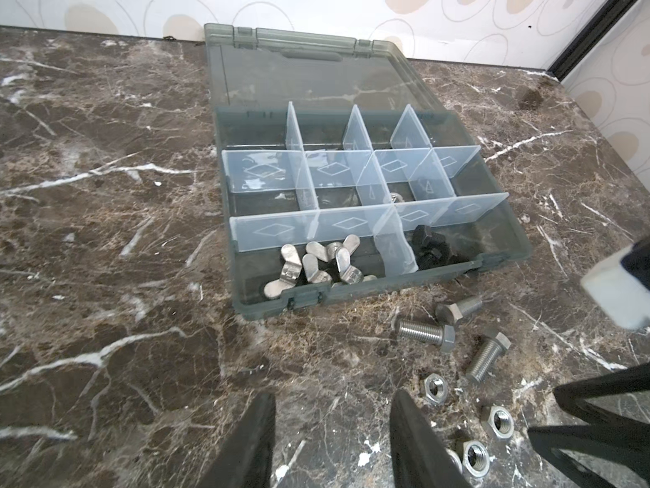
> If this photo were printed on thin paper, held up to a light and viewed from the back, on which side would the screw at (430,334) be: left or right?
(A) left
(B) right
(A) left
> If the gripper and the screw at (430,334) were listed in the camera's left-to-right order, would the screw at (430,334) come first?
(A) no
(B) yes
(A) no
